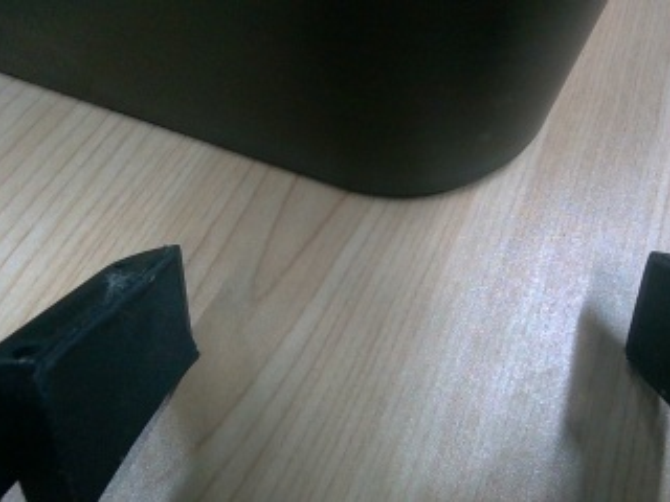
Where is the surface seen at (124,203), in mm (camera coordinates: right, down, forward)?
(-51, -11, 114)

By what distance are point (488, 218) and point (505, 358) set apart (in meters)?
0.033

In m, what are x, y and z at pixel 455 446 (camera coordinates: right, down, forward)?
(0.023, 0.038, 0.086)

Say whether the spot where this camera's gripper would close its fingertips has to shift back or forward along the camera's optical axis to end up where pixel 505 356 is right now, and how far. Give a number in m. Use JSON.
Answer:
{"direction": "back", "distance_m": 0.021}

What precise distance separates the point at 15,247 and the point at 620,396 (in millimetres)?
137

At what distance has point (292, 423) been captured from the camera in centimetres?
9.0

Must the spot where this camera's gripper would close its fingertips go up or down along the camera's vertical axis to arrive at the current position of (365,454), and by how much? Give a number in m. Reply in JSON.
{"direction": "down", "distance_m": 0.031}

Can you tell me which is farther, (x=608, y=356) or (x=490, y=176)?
(x=490, y=176)

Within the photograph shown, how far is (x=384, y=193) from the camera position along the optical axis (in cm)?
10.7

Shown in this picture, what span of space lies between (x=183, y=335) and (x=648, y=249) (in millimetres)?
102

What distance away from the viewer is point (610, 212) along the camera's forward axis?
104mm

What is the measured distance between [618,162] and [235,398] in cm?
10.7

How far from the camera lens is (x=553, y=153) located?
11.2 centimetres

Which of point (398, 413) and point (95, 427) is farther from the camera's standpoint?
point (398, 413)

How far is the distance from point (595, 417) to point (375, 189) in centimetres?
6.6

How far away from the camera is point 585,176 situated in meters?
0.109

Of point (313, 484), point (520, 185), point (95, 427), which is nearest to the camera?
point (95, 427)

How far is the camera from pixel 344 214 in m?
0.109

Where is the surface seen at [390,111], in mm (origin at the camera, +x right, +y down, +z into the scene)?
(10, -25, 83)

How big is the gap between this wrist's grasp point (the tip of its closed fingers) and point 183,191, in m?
0.059

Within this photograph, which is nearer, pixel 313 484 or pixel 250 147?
pixel 313 484

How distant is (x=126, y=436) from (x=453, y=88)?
7.6 centimetres

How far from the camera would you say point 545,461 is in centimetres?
8.3

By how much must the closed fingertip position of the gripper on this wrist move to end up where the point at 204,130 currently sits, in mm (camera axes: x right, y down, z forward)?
(-49, -37, 0)

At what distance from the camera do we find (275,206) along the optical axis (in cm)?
11.1

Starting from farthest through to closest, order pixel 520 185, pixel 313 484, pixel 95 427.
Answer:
pixel 520 185
pixel 313 484
pixel 95 427

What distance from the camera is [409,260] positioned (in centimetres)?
10.2
